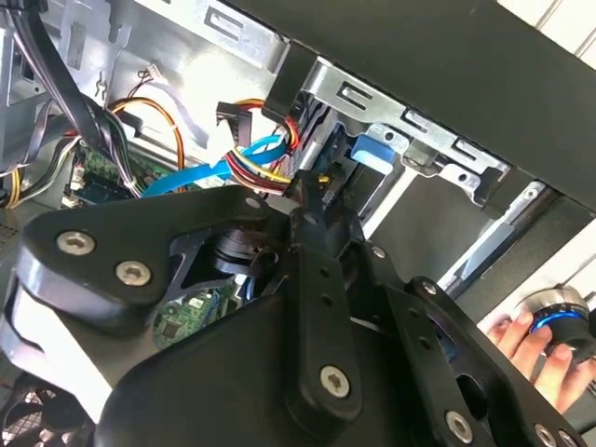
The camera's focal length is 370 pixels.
<question>Tell me the distance between the round blue-ringed knob @ 559,321 and pixel 465,205. Answer in metres. Answer in JSON.</question>
<answer>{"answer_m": 0.266}</answer>
<question>Would pixel 268,189 be farther from the viewpoint than the round blue-ringed knob @ 559,321? Answer in JSON.</question>
<answer>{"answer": false}</answer>
<question>What's the additional depth of pixel 446,192 compared with pixel 544,70 in metres? Answer in JSON.</question>
<answer>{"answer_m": 0.109}</answer>
<question>What's the distance between pixel 186,62 and pixel 205,318 in metres? Answer in JSON.</question>
<answer>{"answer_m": 0.252}</answer>
